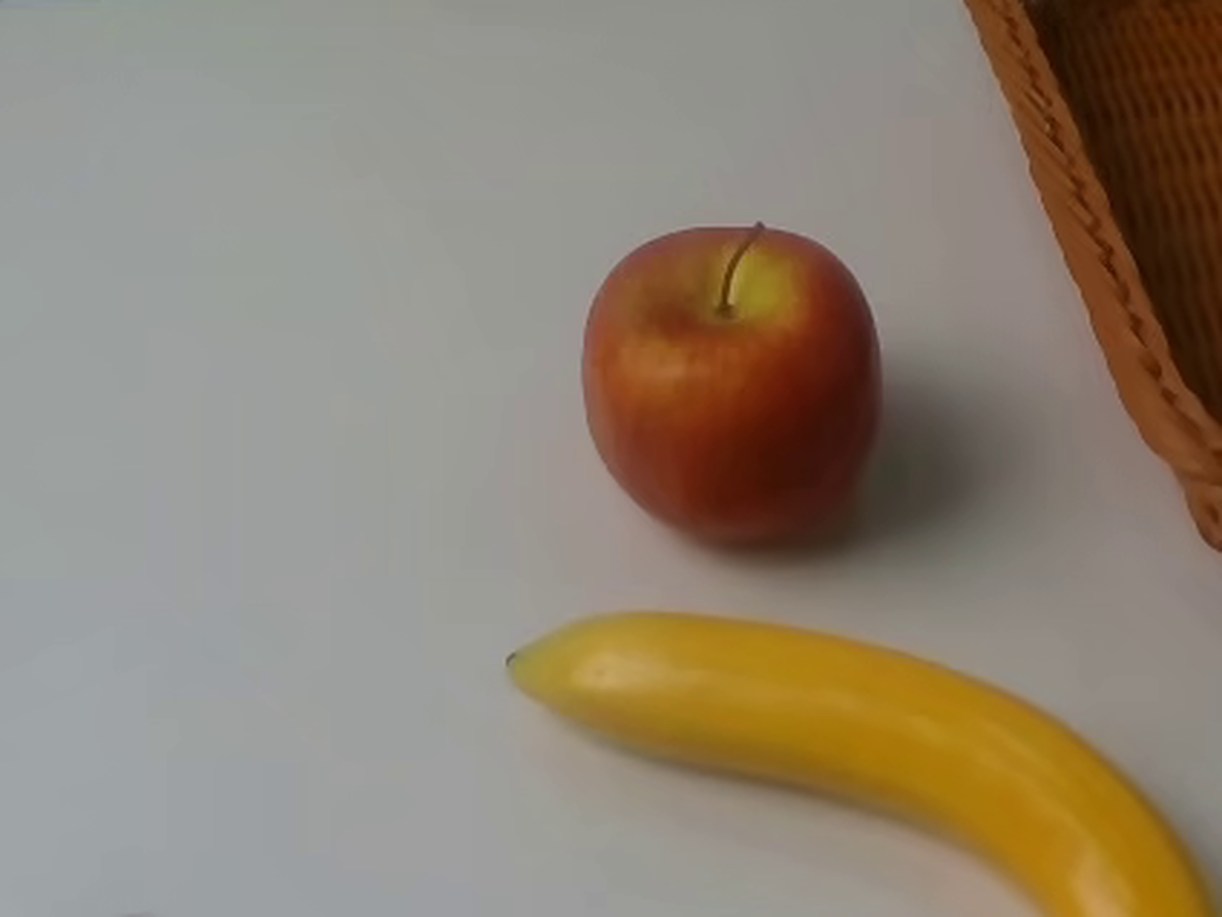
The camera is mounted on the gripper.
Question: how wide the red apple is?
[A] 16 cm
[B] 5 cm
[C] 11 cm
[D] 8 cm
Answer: [D]

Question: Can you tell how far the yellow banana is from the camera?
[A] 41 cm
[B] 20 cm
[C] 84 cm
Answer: [A]

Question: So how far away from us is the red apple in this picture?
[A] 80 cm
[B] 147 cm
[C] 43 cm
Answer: [C]

